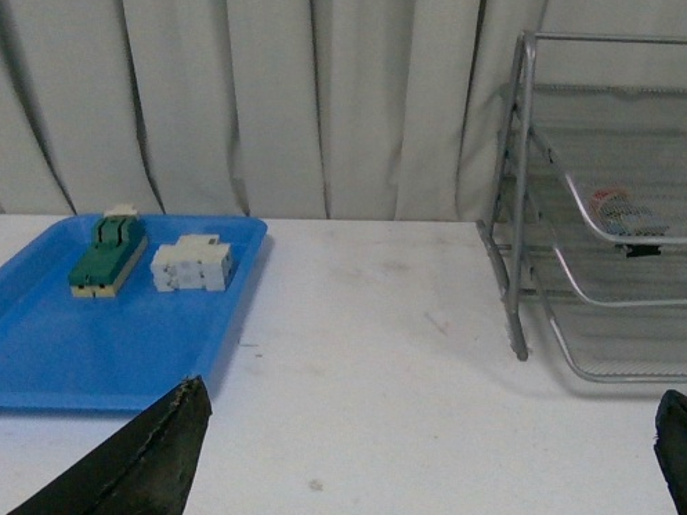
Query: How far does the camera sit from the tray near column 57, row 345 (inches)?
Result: 21 inches
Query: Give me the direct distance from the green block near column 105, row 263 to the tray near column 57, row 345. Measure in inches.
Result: 4 inches
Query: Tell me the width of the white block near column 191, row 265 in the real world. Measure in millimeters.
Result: 83 millimeters
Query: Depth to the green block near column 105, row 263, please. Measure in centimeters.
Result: 59 centimeters
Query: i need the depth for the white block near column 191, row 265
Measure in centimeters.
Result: 58 centimeters
